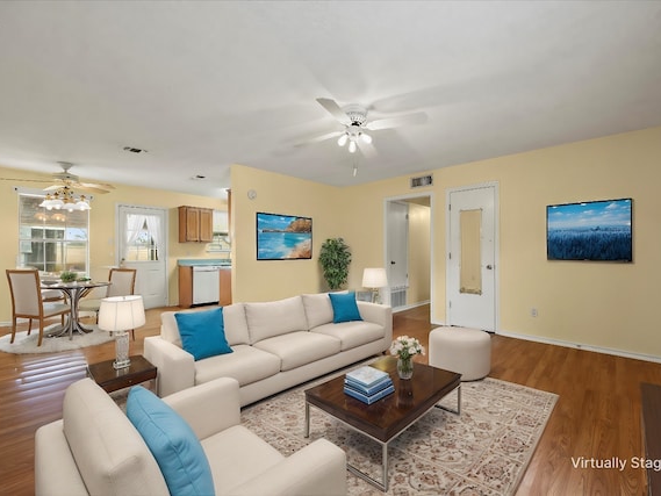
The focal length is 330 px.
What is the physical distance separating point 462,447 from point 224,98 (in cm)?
328

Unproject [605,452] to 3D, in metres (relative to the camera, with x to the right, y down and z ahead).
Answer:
(1.73, 1.28, 2.04)

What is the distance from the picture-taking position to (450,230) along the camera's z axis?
524 centimetres

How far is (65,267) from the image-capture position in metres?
5.92

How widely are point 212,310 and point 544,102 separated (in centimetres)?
354

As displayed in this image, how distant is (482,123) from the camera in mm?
3455

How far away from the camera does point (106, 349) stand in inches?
165

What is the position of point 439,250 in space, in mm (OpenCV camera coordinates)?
(1797, 39, 5357)

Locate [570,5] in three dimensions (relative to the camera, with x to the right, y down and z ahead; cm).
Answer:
(134, -135, 181)

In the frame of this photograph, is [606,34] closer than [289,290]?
Yes

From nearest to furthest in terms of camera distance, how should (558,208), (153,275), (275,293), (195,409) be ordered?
1. (195,409)
2. (558,208)
3. (275,293)
4. (153,275)

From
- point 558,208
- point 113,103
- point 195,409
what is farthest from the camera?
point 558,208

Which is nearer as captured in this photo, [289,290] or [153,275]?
[289,290]

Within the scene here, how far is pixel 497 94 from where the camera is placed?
9.24ft

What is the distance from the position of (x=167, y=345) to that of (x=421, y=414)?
189cm

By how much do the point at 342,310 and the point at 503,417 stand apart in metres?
1.86

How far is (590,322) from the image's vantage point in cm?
403

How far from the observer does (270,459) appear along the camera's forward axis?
54.9 inches

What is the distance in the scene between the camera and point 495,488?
1.76 metres

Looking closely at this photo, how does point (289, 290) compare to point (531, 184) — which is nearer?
point (531, 184)

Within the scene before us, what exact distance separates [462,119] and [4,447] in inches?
179

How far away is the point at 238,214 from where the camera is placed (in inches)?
195

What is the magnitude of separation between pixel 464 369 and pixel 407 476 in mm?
1499
